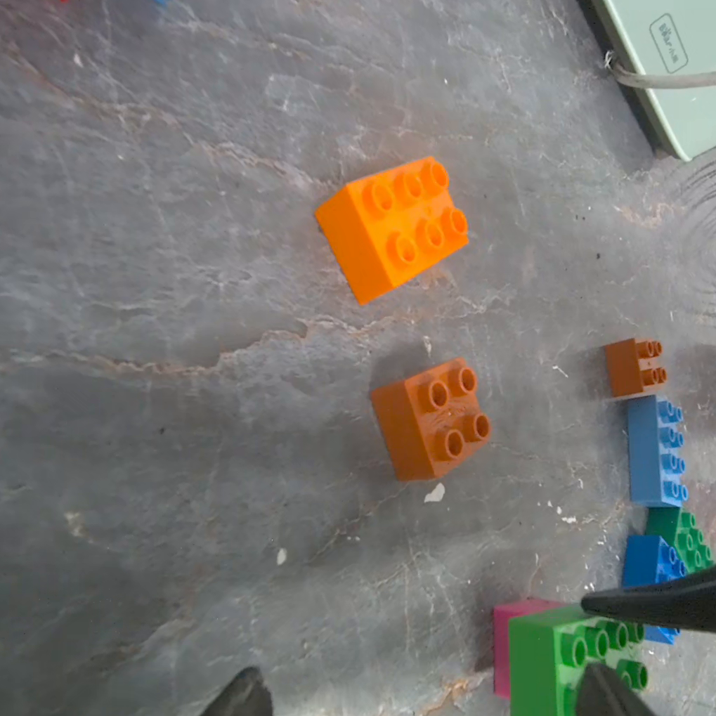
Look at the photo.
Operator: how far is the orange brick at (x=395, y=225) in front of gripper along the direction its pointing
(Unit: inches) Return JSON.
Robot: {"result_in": 4.0}
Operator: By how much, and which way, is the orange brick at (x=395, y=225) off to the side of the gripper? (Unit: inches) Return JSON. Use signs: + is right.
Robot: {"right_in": -0.3}
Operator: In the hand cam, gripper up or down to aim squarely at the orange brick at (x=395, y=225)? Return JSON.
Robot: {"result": "up"}
